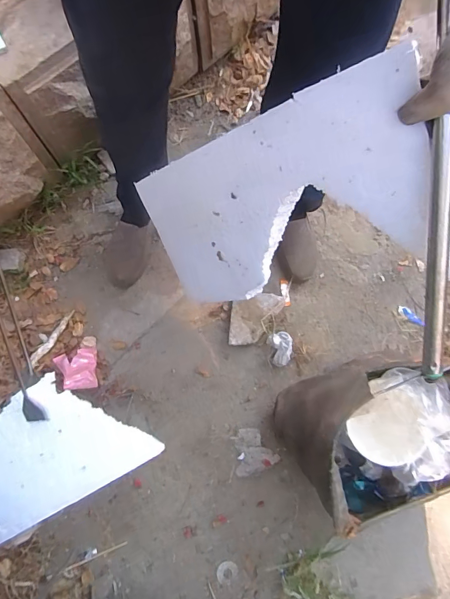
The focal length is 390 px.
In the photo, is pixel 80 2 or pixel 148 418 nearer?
pixel 80 2

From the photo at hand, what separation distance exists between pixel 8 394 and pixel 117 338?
0.880 feet

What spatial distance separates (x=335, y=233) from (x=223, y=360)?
0.42m

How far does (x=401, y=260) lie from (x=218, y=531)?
2.410ft

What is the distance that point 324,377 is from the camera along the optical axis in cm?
74.8

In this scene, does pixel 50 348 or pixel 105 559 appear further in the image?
pixel 50 348

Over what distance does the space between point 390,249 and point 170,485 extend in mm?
747

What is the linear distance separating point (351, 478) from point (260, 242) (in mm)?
406

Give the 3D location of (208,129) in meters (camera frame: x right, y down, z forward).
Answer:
(-0.047, -0.482, 1.104)

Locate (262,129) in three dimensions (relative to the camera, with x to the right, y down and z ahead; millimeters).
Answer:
(54, -246, 564)

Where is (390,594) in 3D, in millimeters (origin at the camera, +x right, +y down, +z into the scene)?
(307, 547, 735)

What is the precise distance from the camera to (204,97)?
1.10m

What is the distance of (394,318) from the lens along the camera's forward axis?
3.036 feet

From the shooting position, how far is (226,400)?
87.9 cm

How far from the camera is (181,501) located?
0.82m

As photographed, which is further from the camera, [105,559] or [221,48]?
[221,48]

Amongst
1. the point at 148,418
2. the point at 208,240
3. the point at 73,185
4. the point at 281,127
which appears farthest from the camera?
the point at 73,185

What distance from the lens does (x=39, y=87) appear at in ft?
2.58

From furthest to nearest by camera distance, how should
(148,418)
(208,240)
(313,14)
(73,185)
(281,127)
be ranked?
(73,185) → (148,418) → (208,240) → (281,127) → (313,14)

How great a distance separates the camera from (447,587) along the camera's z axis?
2.396 ft

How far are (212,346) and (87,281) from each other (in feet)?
1.19

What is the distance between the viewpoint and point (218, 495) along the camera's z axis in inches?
32.26

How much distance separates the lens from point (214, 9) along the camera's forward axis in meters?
0.94
